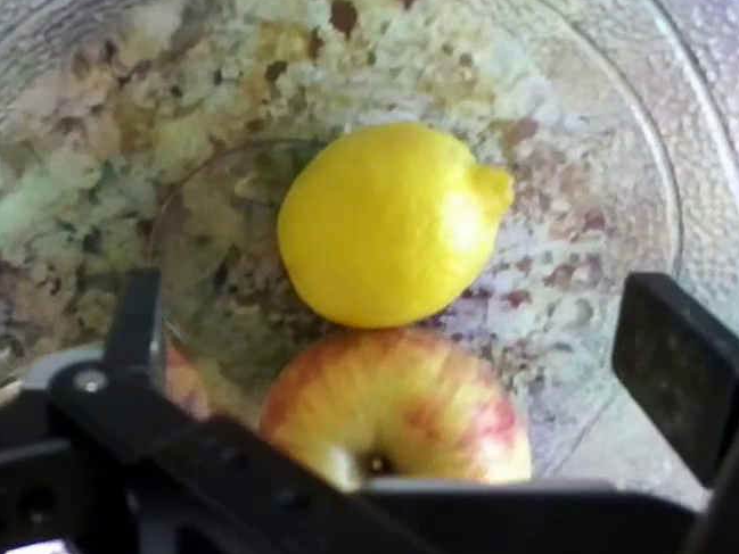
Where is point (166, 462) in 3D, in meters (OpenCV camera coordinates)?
(-0.022, 0.020, 0.089)

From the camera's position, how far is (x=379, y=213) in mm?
229

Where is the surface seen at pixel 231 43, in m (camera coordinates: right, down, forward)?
(-0.042, -0.072, 0.250)

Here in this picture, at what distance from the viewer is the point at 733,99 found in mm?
229

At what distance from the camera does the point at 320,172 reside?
239 millimetres

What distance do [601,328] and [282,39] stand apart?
0.540ft

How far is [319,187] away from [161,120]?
60 millimetres

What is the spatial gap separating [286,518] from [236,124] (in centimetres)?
19.6

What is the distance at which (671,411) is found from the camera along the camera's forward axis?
152 millimetres

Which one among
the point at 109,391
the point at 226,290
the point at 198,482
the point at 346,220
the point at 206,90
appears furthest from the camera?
the point at 226,290

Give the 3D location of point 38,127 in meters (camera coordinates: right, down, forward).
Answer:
(-0.104, -0.047, 0.249)

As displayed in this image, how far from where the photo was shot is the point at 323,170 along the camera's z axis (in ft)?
0.78

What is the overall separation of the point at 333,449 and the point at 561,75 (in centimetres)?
14.1

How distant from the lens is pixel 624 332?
0.17m

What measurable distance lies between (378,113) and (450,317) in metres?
0.09

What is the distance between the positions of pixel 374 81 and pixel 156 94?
0.227 ft

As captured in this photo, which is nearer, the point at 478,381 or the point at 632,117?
the point at 478,381

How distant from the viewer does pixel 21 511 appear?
0.11m

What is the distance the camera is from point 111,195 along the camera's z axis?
0.867ft

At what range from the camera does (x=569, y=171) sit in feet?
0.97

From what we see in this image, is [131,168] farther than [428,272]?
Yes

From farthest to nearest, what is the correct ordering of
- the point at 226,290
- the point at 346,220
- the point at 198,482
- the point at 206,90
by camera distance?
the point at 226,290 → the point at 206,90 → the point at 346,220 → the point at 198,482
